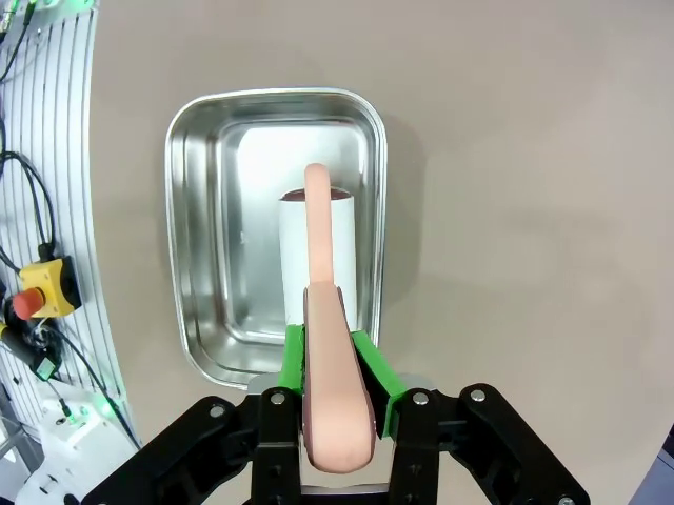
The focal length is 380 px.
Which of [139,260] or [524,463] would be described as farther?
[139,260]

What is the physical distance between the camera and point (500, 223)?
250mm

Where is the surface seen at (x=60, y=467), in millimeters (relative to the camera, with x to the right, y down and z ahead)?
(-427, 321, 408)

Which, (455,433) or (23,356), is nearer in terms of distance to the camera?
(455,433)

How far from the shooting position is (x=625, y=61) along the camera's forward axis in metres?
0.20

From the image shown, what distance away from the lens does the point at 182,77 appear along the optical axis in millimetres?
246

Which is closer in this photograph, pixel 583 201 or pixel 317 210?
pixel 317 210

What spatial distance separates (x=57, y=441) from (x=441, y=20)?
74.5 cm

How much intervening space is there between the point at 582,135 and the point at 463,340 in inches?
7.02

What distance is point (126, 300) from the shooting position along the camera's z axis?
0.30m

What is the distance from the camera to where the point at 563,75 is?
21.7 cm

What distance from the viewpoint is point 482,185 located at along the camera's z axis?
245mm

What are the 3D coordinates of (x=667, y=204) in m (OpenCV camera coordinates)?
(0.270, -0.044, 0.228)

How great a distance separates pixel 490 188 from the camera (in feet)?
0.80

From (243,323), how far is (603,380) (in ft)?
1.04

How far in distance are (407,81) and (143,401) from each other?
14.34 inches

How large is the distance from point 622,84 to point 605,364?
0.23m

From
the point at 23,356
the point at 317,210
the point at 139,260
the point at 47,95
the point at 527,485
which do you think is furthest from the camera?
the point at 23,356

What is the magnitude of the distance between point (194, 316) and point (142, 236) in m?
0.09

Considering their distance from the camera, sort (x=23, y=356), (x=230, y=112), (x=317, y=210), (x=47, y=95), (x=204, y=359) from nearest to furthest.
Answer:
(x=317, y=210)
(x=230, y=112)
(x=204, y=359)
(x=47, y=95)
(x=23, y=356)

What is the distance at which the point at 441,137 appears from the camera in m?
0.24

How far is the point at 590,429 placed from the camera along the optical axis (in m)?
0.29

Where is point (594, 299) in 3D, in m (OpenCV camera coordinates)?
(0.203, 0.033, 0.255)
